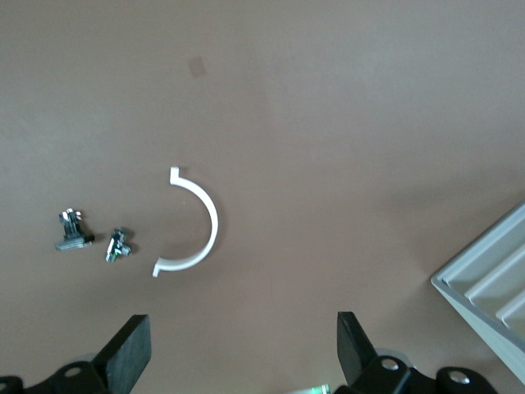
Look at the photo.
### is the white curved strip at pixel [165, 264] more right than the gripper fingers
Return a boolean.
False

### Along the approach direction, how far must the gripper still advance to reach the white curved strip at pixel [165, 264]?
0.396 metres.

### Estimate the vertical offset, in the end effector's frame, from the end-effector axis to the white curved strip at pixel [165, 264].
0.087 metres down.

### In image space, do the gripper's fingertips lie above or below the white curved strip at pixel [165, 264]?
Below.

